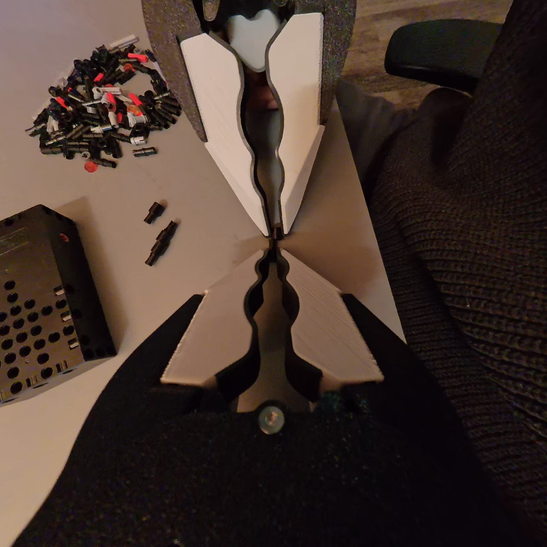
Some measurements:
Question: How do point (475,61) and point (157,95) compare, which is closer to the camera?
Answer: Point (157,95).

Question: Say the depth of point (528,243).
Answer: 106 millimeters.

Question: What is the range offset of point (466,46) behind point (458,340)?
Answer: 139 millimeters.

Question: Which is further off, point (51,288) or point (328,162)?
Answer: Point (328,162).

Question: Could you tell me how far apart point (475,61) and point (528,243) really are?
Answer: 303 millimeters.

